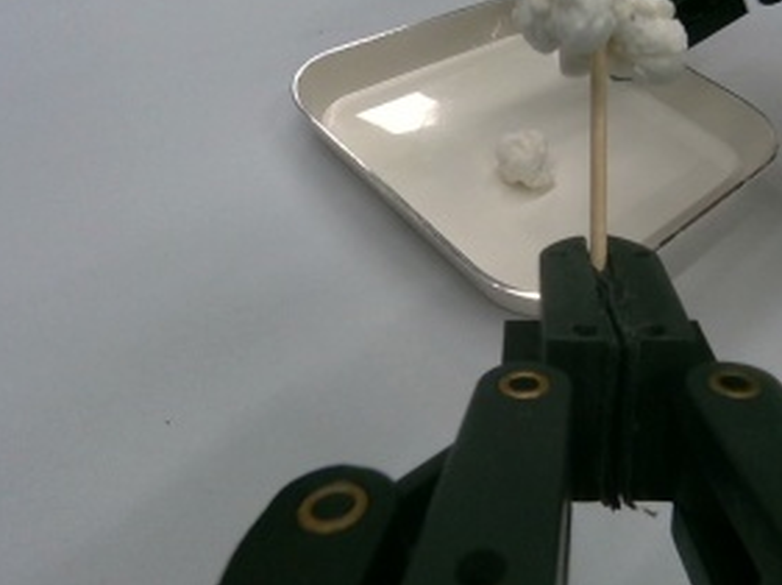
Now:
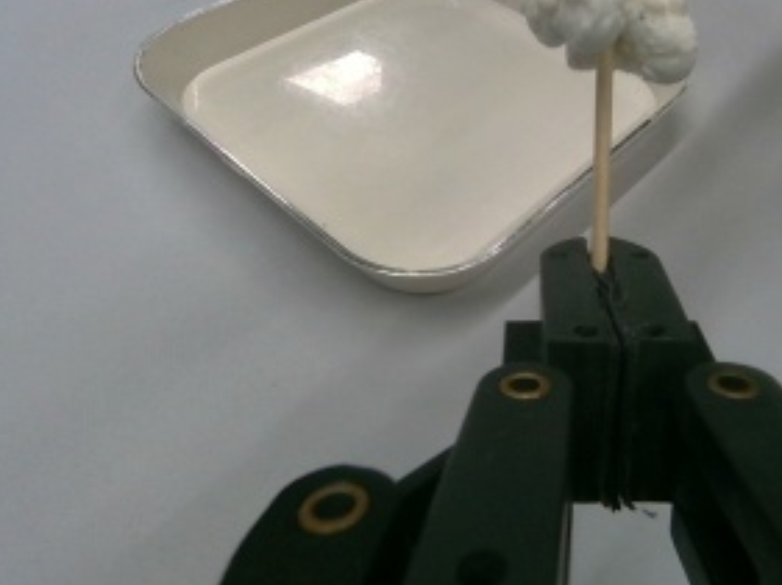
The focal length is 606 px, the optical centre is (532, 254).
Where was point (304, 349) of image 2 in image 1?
[429, 353]
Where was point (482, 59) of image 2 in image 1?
[588, 112]
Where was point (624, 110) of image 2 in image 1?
[716, 171]
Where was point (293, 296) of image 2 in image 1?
[419, 305]
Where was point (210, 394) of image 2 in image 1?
[346, 382]
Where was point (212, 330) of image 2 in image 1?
[348, 326]
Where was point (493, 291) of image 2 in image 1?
hidden
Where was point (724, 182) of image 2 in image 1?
out of view
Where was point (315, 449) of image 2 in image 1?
[438, 444]
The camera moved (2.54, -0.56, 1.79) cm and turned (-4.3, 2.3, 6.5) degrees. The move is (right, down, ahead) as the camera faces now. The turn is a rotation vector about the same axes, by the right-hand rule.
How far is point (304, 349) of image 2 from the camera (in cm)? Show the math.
Match in image 1: (429, 353)
Lens distortion: small
With the camera's turn undone = (429, 353) rotated by (4.3, -2.3, -6.5) degrees = (414, 320)
Shift in x = 414 − 304 = 110 px
Pixels from centre = 414 − 532 = -118 px
Depth = (focal length × move right − pixels from centre × move ahead) ÷ shift = (606 × 2.54 − (-118) × 1.79) ÷ 110 = (1539.24 − (-211.22)) ÷ 110 = 1750.46 ÷ 110 = 15.9 cm
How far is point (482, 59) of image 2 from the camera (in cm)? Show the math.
Match in image 1: (588, 112)
Lens distortion: small
With the camera's turn undone = (588, 112) rotated by (4.3, -2.3, -6.5) degrees = (545, 59)
Shift in x = 545 − 482 = 63 px
Pixels from centre = 545 − 532 = 13 px
Depth = (focal length × move right − pixels from centre × move ahead) ÷ shift = (606 × 2.54 − 13 × 1.79) ÷ 63 = (1539.24 − 23.27) ÷ 63 = 1515.97 ÷ 63 = 24.1 cm
